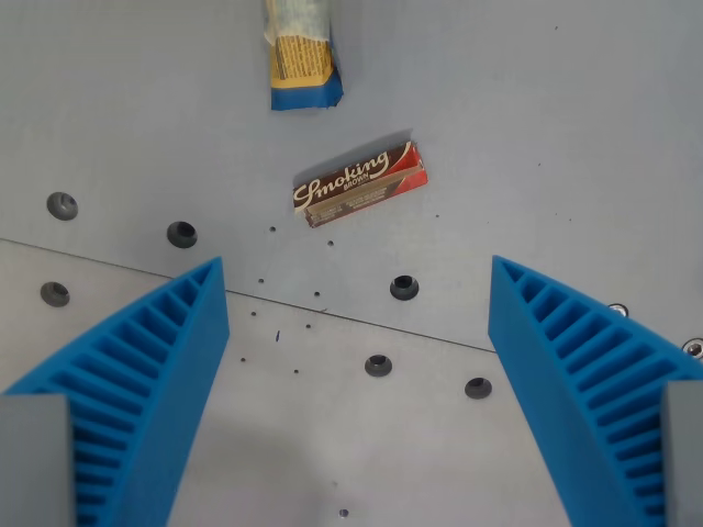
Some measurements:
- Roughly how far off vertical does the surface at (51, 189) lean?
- ~90°
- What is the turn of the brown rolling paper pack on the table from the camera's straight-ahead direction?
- ~67°
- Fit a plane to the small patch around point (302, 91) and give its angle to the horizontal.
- ~22°
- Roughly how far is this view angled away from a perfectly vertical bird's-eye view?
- ~25°
